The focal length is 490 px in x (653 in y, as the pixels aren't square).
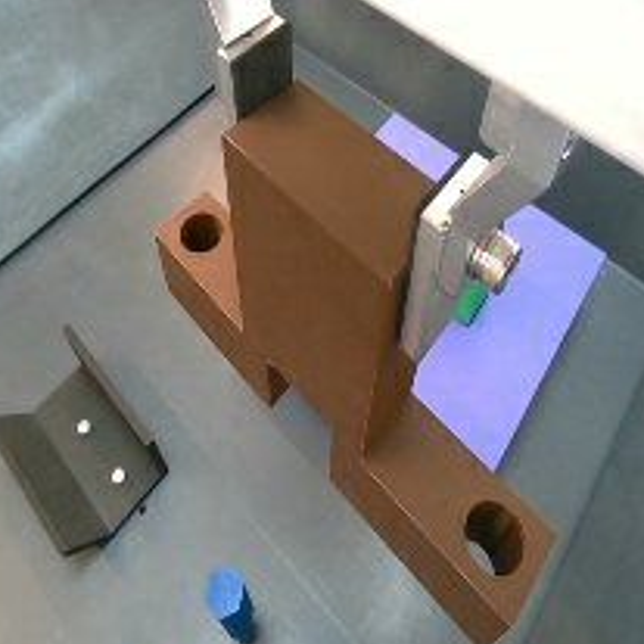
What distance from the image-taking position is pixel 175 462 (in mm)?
403

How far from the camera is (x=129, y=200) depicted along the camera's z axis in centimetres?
53.8

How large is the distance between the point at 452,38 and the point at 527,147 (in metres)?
0.03

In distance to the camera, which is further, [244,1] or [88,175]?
[88,175]

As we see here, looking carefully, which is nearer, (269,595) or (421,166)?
(269,595)

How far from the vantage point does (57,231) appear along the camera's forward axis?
0.52 meters

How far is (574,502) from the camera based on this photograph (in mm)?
390

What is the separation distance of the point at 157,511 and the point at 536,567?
1.019ft

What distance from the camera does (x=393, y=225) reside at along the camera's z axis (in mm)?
125

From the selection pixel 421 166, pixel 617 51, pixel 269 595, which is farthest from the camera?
pixel 421 166

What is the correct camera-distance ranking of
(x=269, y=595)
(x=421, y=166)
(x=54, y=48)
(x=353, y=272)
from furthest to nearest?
(x=54, y=48)
(x=421, y=166)
(x=269, y=595)
(x=353, y=272)

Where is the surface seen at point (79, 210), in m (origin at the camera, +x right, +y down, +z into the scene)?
(-0.268, -0.093, 0.532)

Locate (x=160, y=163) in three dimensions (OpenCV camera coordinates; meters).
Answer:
(-0.188, -0.138, 0.564)

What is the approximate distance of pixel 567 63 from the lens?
0.216ft

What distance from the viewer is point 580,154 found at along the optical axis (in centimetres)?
48.8

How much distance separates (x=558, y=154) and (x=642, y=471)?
36.2 cm

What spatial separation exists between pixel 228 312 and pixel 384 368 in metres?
0.08

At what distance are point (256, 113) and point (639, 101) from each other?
0.351 feet

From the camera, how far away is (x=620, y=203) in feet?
1.56

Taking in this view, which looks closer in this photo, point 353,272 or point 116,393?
point 353,272

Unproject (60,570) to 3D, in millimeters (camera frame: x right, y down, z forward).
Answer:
(-203, 145, 364)

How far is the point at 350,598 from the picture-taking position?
1.171 ft

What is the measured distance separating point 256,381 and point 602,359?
37.0 cm
